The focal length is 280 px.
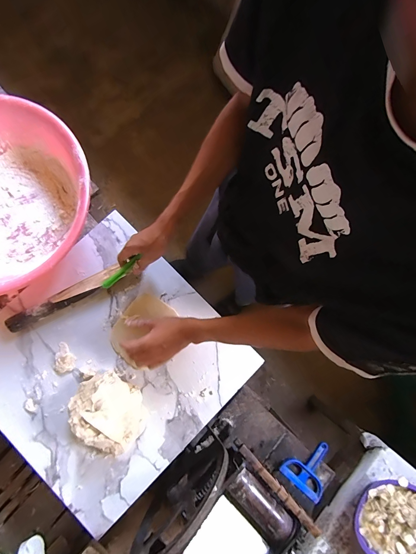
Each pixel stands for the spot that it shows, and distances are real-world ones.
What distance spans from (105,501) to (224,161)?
69.7 cm

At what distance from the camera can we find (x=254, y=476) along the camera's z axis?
59.2 cm

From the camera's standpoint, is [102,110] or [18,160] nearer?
[18,160]

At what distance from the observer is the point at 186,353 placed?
2.022ft

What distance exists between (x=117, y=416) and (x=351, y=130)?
22.45 inches

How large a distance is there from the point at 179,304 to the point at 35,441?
41.1 centimetres

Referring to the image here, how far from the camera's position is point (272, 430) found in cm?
81.0

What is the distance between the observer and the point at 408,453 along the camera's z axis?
4.273 feet

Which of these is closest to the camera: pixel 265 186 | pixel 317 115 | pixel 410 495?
pixel 317 115

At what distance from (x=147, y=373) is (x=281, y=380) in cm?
101.8

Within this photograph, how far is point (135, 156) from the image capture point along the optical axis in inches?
67.59

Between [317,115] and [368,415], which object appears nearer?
[317,115]

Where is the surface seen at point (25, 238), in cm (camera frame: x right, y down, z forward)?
(-42.6, -9.1, 64.8)

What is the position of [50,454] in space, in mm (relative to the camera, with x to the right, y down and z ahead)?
(-326, 369, 577)

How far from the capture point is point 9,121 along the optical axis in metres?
0.62

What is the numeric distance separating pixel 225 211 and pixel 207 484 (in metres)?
0.56

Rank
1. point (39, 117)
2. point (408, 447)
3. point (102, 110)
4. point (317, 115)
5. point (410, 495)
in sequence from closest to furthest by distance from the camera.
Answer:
1. point (317, 115)
2. point (39, 117)
3. point (410, 495)
4. point (408, 447)
5. point (102, 110)

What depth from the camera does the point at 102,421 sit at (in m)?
0.52

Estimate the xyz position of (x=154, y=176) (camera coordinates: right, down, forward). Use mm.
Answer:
(-327, -614, 1704)

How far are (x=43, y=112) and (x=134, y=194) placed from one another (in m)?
1.07

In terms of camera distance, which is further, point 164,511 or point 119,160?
point 119,160

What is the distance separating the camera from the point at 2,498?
906mm

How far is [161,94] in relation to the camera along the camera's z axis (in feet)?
5.71
